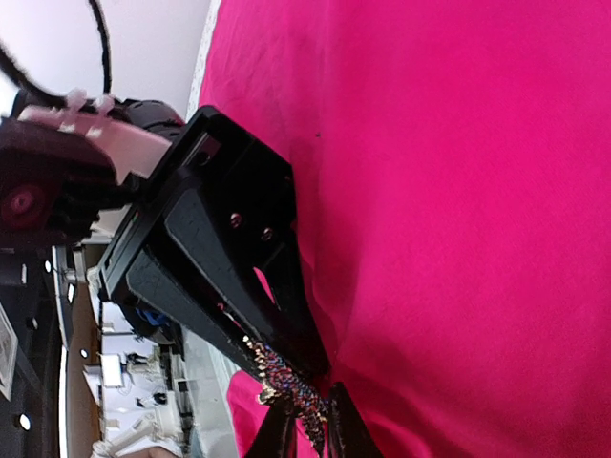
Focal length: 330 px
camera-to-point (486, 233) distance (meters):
0.07
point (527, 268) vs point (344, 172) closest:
point (527, 268)
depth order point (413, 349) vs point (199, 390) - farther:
point (199, 390)
